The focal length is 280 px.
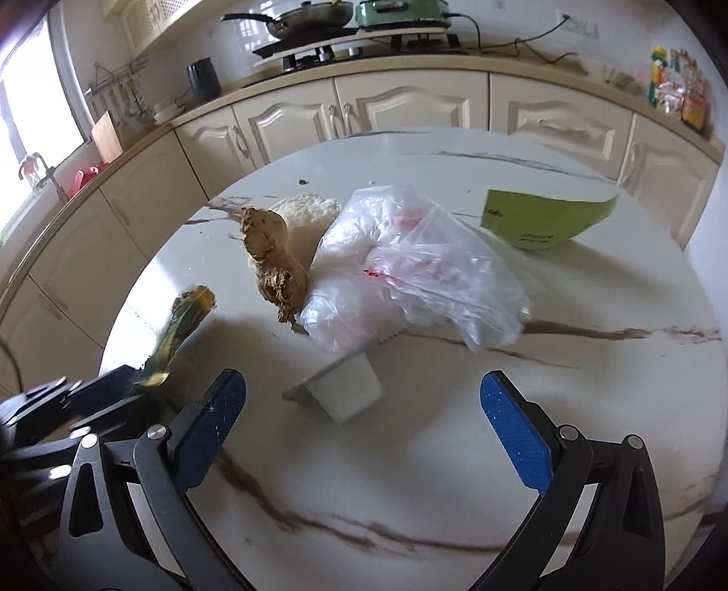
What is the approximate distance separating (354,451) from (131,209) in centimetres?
114.4

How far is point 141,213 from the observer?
0.81m

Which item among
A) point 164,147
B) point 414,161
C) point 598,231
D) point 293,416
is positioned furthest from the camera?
point 164,147

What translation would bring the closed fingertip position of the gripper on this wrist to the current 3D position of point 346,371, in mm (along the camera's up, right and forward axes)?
(-2, -9, 8)

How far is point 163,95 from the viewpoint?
3.367 feet

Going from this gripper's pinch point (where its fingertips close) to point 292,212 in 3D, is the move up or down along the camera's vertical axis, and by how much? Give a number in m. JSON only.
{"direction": "up", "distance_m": 0.089}

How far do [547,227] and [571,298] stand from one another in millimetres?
47

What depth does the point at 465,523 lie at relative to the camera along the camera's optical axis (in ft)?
0.27

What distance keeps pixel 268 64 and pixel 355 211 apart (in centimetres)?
144.9

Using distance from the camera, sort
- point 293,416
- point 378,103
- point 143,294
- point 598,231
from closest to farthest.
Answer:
1. point 293,416
2. point 598,231
3. point 143,294
4. point 378,103

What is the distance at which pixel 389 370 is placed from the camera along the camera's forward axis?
0.13 meters

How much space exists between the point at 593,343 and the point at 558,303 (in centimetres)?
3.2

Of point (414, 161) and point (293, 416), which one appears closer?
point (293, 416)

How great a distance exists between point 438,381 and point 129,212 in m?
1.15

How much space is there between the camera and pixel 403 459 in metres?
0.11

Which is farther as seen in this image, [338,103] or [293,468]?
[338,103]

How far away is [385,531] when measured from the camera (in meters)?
0.09

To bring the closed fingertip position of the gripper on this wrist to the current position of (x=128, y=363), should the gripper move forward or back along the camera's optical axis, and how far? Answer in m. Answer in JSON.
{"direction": "forward", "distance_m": 0.033}

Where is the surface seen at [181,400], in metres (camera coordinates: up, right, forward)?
(-0.065, -0.109, 0.137)

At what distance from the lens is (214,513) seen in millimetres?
94

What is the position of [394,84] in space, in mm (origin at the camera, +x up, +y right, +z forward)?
(511, 82, 547)

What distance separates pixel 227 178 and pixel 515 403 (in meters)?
1.20

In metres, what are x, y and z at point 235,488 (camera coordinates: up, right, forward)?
(-0.095, -0.061, 0.103)

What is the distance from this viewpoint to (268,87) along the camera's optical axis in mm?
629

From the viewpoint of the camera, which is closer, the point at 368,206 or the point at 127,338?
the point at 368,206

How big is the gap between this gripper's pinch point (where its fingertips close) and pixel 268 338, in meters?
0.06

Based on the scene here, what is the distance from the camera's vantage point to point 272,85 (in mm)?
622
